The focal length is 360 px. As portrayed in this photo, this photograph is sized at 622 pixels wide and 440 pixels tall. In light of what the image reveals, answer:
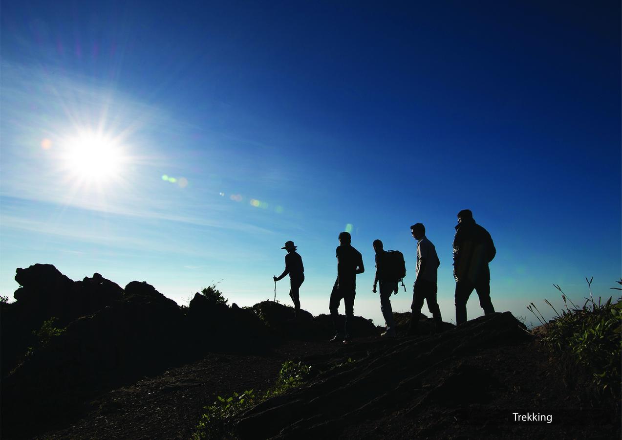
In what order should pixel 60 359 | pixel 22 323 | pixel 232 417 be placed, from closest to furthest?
pixel 232 417 → pixel 60 359 → pixel 22 323

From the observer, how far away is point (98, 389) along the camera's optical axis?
8.24 meters

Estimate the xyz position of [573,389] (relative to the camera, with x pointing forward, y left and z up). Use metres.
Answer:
(3.30, -2.42, -1.56)

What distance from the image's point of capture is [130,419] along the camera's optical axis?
6145 mm

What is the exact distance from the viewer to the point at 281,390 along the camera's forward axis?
588 cm

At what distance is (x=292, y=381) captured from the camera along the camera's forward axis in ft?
20.0

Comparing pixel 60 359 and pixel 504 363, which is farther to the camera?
pixel 60 359

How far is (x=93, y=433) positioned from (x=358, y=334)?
1049cm

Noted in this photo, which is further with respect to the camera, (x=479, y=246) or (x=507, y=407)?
(x=479, y=246)

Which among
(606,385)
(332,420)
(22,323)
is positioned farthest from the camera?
(22,323)

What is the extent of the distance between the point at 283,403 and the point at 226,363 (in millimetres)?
5450

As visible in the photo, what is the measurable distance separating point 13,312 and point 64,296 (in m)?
1.82

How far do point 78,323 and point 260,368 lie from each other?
581 cm

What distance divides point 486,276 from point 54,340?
1102 centimetres

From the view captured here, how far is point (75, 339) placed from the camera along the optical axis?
9.88 m

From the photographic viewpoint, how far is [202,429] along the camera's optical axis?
4840 millimetres

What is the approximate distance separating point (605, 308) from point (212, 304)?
12097 millimetres

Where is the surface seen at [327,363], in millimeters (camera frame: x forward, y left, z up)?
(6645, -299, -2653)

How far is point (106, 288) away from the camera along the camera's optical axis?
15.2m

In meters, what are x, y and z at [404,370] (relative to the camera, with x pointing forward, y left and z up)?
(4.64, -1.22, -1.95)

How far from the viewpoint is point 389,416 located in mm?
3820

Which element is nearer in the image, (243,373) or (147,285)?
(243,373)

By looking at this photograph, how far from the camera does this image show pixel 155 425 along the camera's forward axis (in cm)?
573
